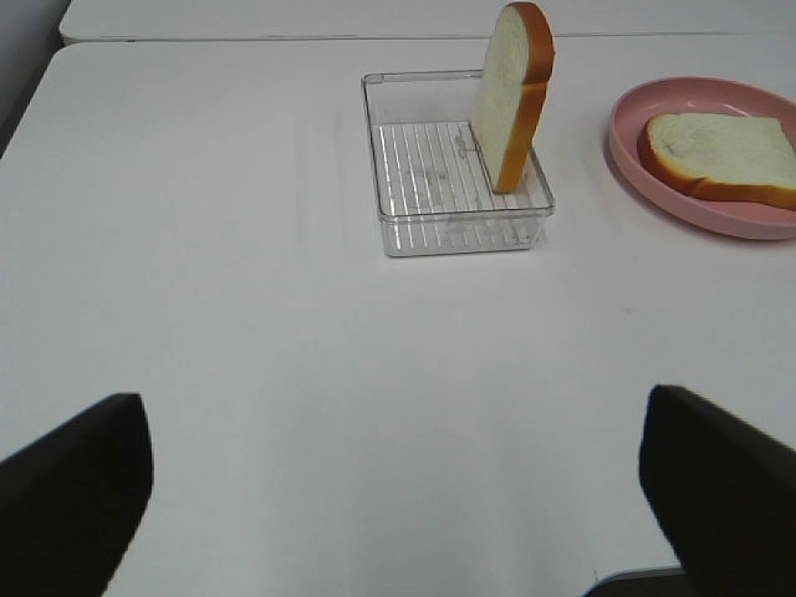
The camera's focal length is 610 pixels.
The bread slice near [518, 65] — how much sideways and how much up or down to line up? Tell me briefly. 3.8 inches right and 2.1 inches up to line up with the bread slice near [518, 65].
What's the z-distance of the bread slice near [518, 65] from the camera? Tell me briefly. Looks like 18.2 inches.
